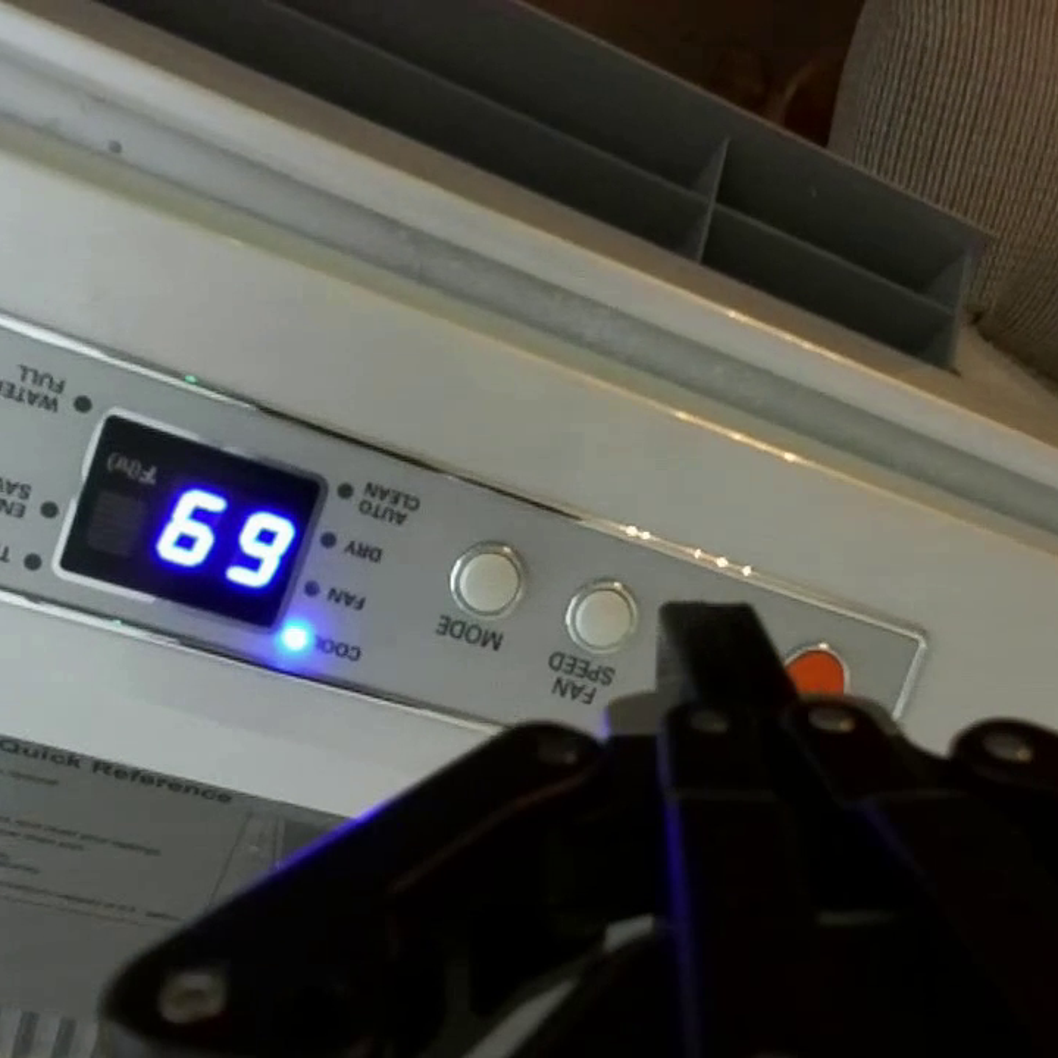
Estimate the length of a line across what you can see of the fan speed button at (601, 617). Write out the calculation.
Real size: about 1.5 cm
Endpoints: (577, 642), (628, 591)
Size in the image = sqrt((628 - 577)^2 + (642 - 591)^2) = 72 px
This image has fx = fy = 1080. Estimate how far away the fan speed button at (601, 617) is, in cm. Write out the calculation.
Depth = focal length * real size / size in the image = 1080 * 1.5 / 72 = 22.5 cm
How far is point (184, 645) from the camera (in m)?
0.21
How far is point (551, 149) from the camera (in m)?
0.26
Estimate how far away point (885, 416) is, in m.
0.24
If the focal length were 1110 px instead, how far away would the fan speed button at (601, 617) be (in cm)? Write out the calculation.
Depth = focal length * real size / size in the image = 1110 * 1.5 / 72 = 23.1 cm
